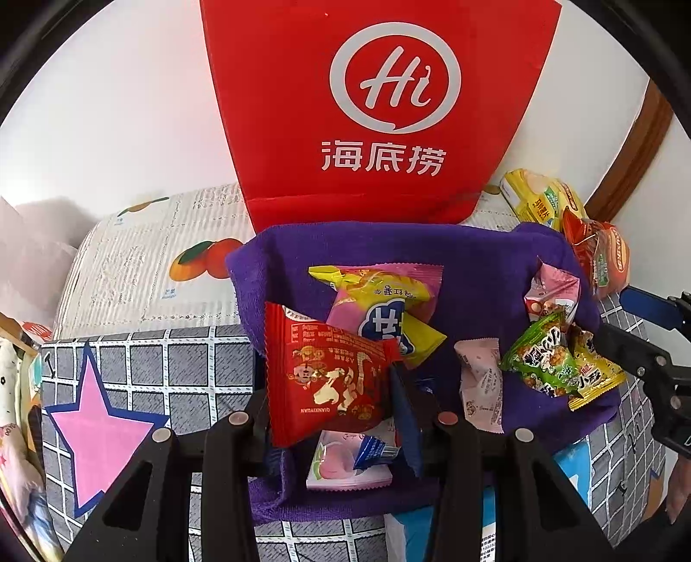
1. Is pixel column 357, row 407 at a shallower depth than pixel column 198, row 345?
Yes.
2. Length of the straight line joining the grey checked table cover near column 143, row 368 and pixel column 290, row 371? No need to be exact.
171mm.
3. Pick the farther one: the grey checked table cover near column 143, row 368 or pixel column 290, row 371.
The grey checked table cover near column 143, row 368.
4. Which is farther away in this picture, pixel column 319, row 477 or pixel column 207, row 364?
Pixel column 207, row 364.
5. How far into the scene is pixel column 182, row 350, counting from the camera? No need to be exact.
182mm.
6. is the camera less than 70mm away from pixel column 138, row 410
No.
